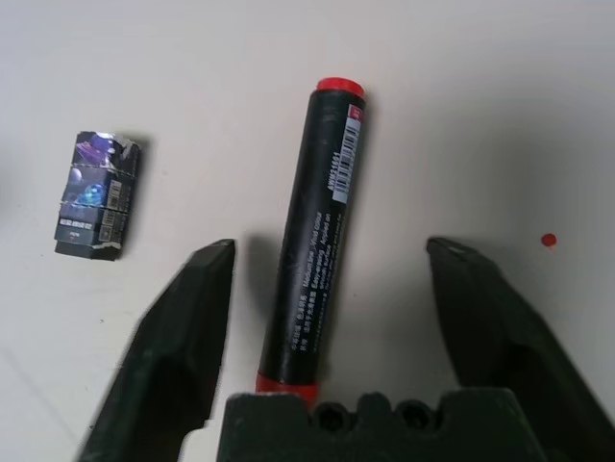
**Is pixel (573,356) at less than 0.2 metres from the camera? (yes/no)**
yes

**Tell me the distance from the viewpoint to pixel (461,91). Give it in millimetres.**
~125 millimetres

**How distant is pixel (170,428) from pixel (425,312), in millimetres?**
~85 millimetres

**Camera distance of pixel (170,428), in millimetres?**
~75 millimetres

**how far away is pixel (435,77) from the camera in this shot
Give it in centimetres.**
~12.6 centimetres

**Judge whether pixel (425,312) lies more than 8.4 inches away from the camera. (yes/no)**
no

